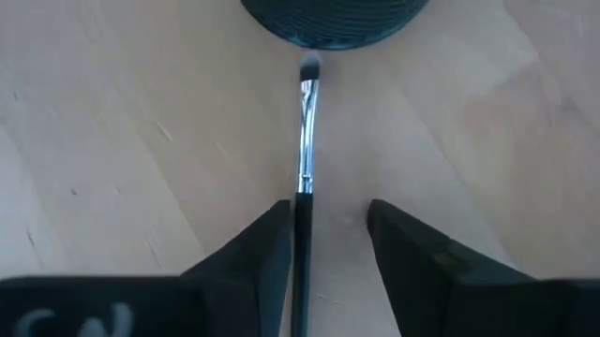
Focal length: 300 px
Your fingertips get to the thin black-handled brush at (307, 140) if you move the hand 1 cm left, 3 cm up and 1 cm forward.
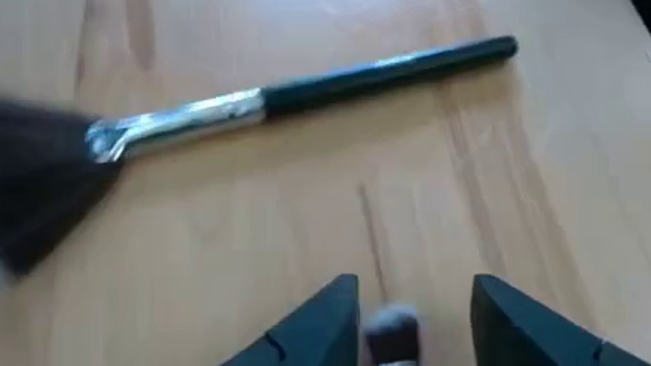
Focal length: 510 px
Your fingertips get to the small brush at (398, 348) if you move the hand 0 cm left, 1 cm down and 1 cm back.
